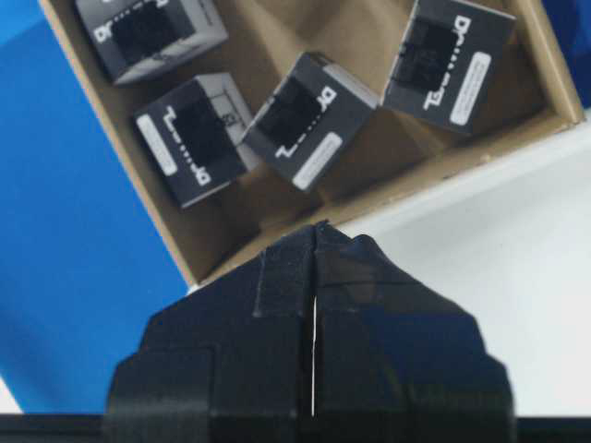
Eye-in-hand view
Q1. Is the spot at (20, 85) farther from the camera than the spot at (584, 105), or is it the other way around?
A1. The spot at (20, 85) is the farther one.

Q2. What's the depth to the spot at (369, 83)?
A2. It's roughly 35.6 cm from the lens.

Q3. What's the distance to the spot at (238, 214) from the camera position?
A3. Looks like 39.7 cm.

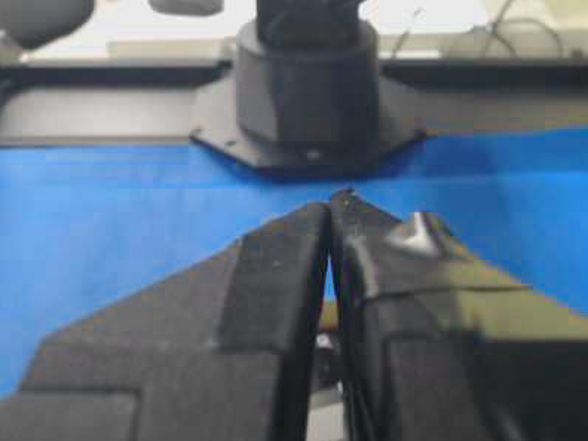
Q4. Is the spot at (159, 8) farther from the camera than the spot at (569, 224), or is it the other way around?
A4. The spot at (159, 8) is the farther one.

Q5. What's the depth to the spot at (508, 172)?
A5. It's roughly 78.0 cm from the lens.

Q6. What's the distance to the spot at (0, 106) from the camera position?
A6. Looks like 89.9 cm.

